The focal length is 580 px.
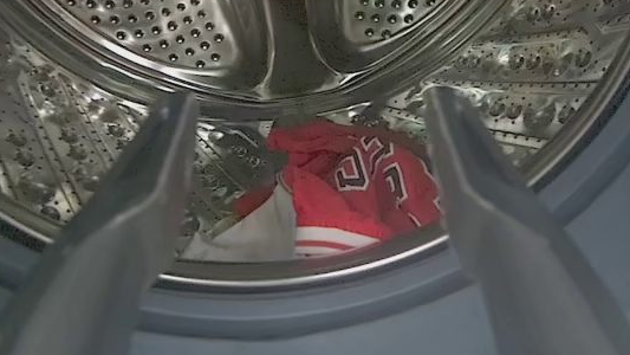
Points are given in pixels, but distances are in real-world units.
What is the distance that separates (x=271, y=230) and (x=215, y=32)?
219 mm

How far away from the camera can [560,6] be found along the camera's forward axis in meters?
0.454

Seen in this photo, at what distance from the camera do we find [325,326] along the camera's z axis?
30.2 centimetres

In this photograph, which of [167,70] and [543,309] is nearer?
[543,309]

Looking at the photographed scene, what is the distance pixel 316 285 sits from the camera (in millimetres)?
325

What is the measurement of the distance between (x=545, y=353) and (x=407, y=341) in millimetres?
221

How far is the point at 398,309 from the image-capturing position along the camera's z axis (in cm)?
29.6

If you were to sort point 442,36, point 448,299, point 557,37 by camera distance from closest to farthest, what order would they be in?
point 448,299, point 557,37, point 442,36

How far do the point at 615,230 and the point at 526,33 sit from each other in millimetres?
297

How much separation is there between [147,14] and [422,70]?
0.274 meters

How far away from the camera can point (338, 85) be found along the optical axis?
0.605 m

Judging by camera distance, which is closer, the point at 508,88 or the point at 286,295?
the point at 286,295

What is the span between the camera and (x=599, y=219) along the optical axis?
243 mm

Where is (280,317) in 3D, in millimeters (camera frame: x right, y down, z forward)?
(-17, 69, 308)

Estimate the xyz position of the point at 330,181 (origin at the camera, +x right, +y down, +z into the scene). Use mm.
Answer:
(11, 3, 417)

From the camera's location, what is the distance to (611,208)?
240mm

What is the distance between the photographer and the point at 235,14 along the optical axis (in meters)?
0.537

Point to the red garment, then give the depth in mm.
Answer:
[348,182], 417 mm
